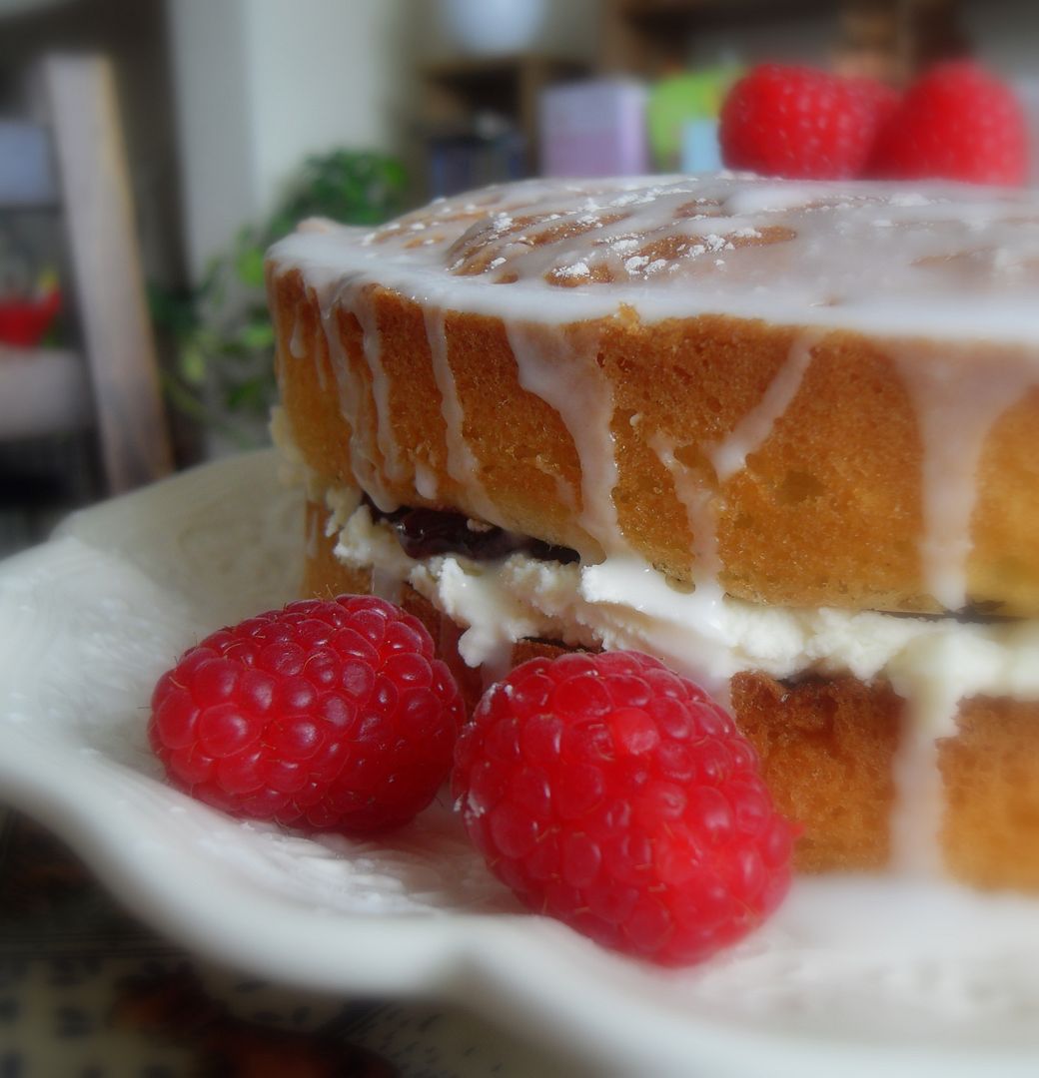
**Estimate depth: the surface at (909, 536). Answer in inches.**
Approximately 5in

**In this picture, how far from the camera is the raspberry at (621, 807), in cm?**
Approximately 12cm

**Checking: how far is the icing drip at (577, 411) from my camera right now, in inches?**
Approximately 6in

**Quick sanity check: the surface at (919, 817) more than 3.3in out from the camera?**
Yep

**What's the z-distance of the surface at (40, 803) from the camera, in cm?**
Approximately 13cm

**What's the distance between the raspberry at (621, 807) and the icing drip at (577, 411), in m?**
Approximately 0.04m

